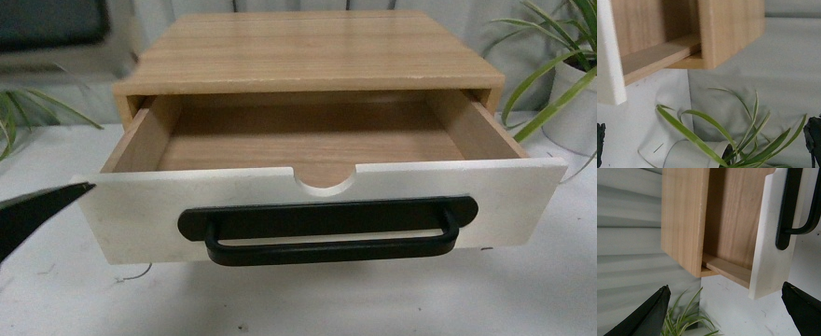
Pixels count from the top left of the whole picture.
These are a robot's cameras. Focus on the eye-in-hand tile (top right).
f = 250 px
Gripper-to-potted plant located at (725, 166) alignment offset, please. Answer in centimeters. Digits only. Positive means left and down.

[-9.1, +34.0]

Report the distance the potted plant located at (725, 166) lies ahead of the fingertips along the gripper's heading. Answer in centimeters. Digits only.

25.2

